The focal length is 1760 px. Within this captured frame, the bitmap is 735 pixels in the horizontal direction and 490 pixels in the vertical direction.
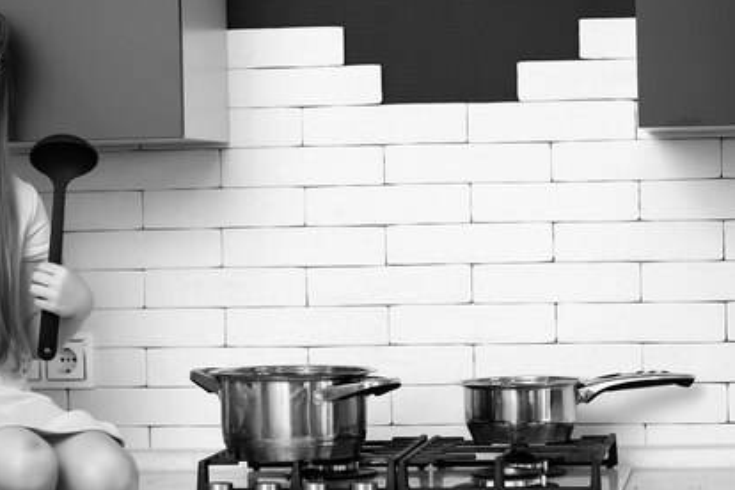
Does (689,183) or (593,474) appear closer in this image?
(593,474)

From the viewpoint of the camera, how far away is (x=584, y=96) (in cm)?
320

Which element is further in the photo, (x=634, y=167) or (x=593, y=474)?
(x=634, y=167)

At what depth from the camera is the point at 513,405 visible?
2922 mm

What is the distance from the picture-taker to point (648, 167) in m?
3.20

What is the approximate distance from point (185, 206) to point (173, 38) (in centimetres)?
50

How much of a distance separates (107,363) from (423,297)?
61 cm

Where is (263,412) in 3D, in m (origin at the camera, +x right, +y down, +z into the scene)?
(-0.16, 0.26, 2.77)

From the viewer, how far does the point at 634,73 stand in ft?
10.5

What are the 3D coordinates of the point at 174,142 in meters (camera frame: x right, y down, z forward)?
(-0.36, -0.19, 3.23)

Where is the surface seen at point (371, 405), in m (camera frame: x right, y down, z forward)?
(0.01, 0.30, 3.26)

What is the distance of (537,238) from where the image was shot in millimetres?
3221

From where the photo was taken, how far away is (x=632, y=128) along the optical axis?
320 centimetres

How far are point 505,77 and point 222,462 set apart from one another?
0.90 m

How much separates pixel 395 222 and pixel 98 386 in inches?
25.2

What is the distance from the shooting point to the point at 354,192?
325 centimetres

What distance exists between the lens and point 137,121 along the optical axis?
287 cm

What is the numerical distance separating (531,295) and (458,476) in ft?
1.60

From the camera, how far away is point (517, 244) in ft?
10.6

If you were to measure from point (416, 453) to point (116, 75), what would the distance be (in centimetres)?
80
